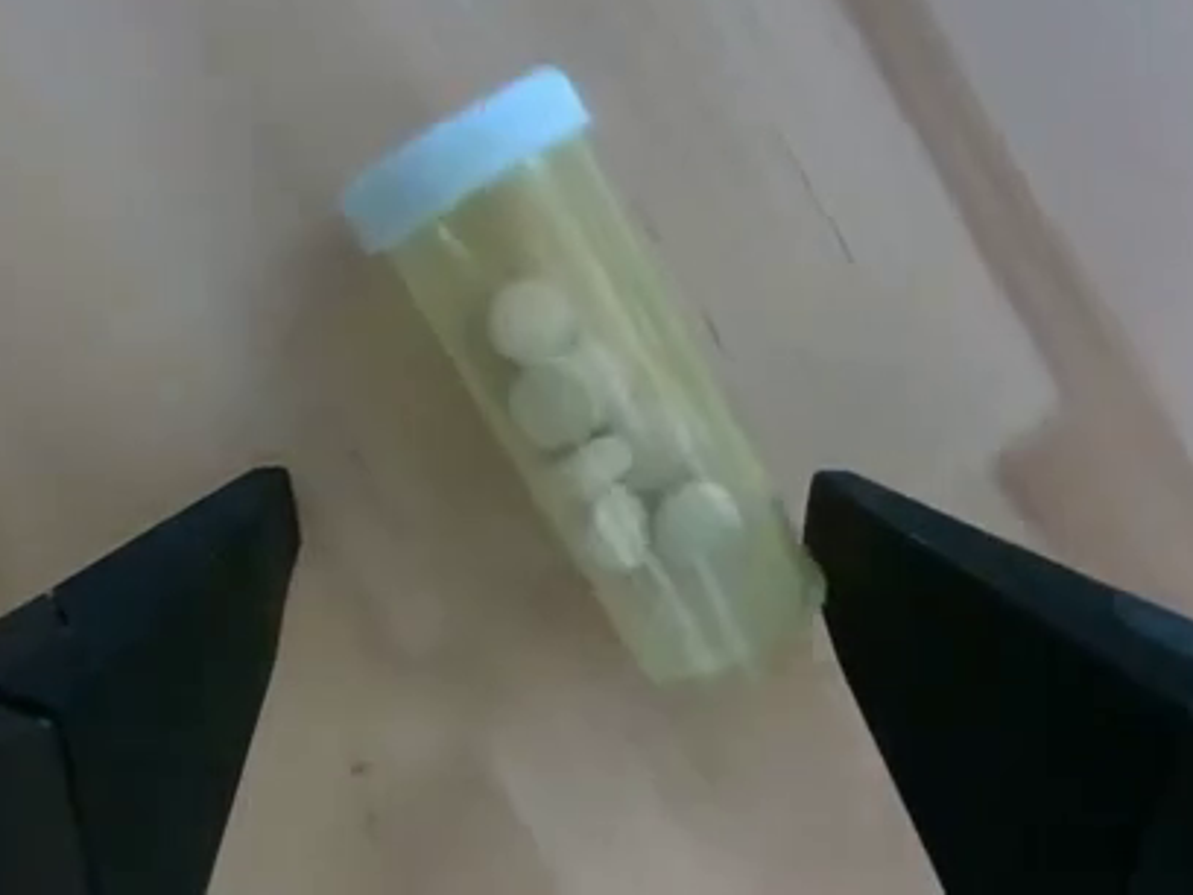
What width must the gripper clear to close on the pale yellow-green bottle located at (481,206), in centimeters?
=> 2.3 cm
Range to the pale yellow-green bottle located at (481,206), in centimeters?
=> 9.3 cm
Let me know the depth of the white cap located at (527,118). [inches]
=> 3.6 in
